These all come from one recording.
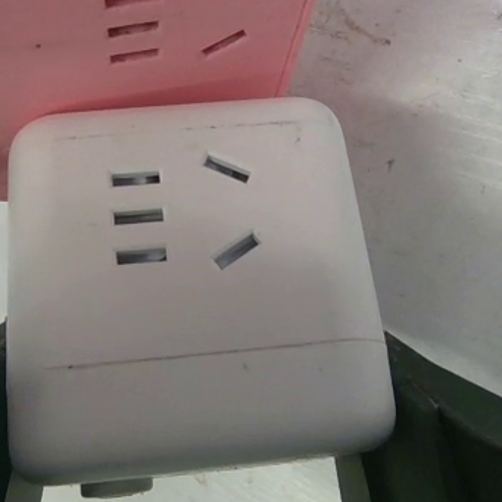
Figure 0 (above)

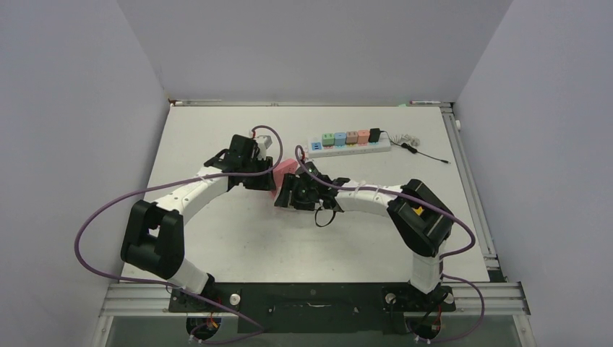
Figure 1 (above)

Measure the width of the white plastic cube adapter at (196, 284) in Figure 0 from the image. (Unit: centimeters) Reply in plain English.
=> Around 5.4 cm, I'd say.
